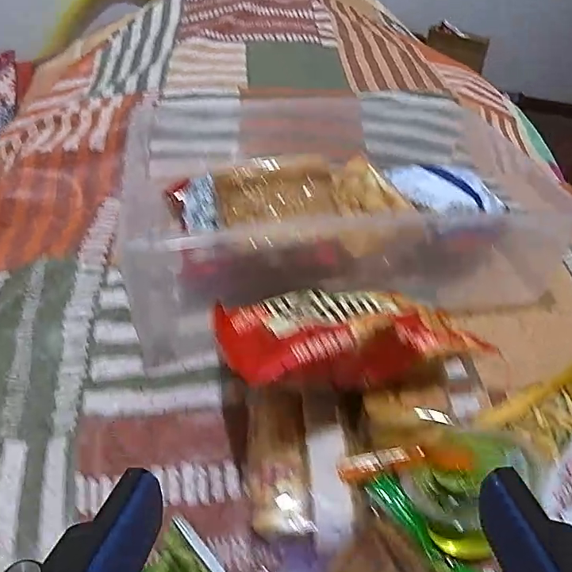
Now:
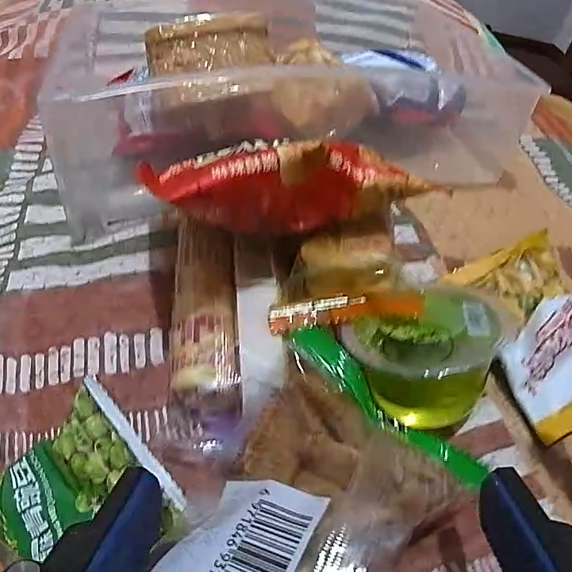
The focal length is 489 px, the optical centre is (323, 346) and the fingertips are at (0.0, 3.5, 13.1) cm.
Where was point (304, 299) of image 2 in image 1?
[368, 450]
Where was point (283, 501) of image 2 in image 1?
out of view
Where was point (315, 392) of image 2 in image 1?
[389, 538]
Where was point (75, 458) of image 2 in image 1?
out of view
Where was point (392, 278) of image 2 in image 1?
[445, 428]
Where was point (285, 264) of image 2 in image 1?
[349, 413]
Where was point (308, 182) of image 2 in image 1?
[376, 352]
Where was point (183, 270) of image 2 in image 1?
[257, 413]
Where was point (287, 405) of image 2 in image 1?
[365, 548]
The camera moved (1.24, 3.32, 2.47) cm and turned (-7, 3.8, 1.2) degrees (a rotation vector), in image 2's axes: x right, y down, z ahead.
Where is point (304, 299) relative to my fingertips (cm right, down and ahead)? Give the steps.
Same point in image 1: (368, 450)
Lens distortion: small
Without the rotation = (368, 450) rotated by (7, -3.8, -1.2) degrees = (336, 388)
Parallax in y = 388 − 299 = 89 px
Pixels from centre = 388 − 346 = 42 px
Depth = (focal length × move down − pixels from centre × move ahead) / parallax = (489 × 3.32 − 42 × 2.47) / 89 = (1623.48 − 103.74) / 89 = 1519.74 / 89 = 17.1 cm
Right of the camera = (x − centre x) × depth / focal length = (304 − 323) × 17.1 / 489 = -0.7 cm
Down from the camera = (y − centre y) × depth / focal length = (299 − 346) × 17.1 / 489 = -1.6 cm
Offset = (right, down, depth) − fingertips = (-0.7, -1.6, 17.1) − (0.0, 3.5, 13.1) = (-0.7, -5.1, 4.0) cm
Is that point where the fingertips would close? no
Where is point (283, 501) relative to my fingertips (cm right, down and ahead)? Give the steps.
Same point in image 1: out of view, so can't triangulate
Depth ≈ 11.6 cm
Right of the camera = (x − centre x) × depth / focal length = (283 − 323) × 11.6 / 489 = -0.9 cm
Down from the camera = (y − centre y) × depth / focal length = (501 − 346) × 11.6 / 489 = 3.7 cm
Offset = (right, down, depth) − fingertips = (-0.9, 3.7, 11.6) − (0.0, 3.5, 13.1) = (-0.9, 0.2, -1.5) cm
Is that point where the fingertips would close? yes
